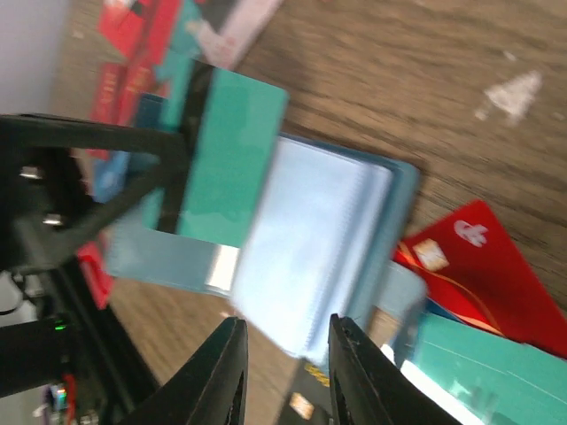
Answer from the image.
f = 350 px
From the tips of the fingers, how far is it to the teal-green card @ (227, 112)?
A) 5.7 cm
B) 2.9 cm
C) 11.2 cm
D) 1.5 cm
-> C
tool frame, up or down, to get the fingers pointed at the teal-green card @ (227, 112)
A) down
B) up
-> B
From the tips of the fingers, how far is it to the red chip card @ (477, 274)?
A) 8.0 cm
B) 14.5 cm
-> A
